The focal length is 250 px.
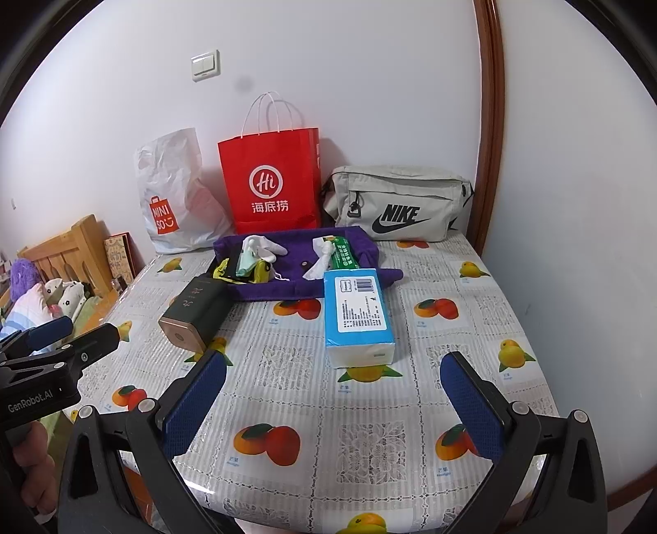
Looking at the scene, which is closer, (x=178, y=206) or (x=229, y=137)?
(x=178, y=206)

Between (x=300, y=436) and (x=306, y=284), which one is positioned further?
(x=306, y=284)

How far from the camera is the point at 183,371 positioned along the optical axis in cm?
32.4

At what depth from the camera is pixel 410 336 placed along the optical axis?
1.242 feet

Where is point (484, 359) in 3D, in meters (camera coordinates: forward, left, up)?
(0.329, -0.234, -0.124)

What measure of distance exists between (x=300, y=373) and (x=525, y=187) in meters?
0.66

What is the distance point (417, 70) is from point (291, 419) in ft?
2.67

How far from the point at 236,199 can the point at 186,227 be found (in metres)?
0.15

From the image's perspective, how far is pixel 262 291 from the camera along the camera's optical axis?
43.9 cm

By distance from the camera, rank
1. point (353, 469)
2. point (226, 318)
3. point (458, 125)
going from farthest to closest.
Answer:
1. point (458, 125)
2. point (226, 318)
3. point (353, 469)

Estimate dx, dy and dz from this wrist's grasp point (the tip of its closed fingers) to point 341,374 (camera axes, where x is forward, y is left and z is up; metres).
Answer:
(0.203, -0.009, -0.093)

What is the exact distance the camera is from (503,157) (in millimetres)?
541

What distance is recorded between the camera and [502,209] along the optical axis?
596 mm

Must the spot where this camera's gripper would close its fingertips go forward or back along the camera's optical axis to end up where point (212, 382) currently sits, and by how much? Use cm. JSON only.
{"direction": "back", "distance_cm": 3.7}

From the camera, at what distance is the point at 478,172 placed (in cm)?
62.8

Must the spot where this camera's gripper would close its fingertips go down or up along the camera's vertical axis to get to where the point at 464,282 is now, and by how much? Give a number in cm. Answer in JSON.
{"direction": "up", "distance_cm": 3.1}

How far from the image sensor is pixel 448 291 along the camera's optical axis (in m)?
0.46

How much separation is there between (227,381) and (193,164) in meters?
0.49

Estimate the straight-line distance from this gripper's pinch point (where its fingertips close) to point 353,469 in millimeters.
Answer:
199

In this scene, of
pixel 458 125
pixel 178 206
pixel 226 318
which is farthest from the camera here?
pixel 458 125

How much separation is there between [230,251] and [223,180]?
0.26 meters

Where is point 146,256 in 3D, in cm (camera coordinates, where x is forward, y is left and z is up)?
(81.6, 75.6, 9.5)

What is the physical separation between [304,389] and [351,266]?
255mm

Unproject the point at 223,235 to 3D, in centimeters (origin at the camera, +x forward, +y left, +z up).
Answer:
(63.4, 29.8, 11.8)

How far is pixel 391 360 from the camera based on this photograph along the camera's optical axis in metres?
0.34

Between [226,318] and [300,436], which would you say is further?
[226,318]

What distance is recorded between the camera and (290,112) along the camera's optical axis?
563mm
